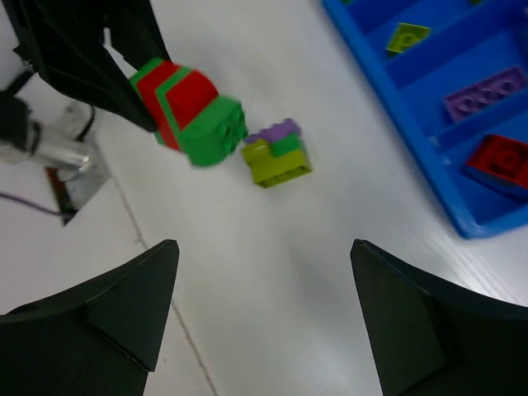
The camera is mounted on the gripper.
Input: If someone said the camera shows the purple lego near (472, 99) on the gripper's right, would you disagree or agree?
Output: agree
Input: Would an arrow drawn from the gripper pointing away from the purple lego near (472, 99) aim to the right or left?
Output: left
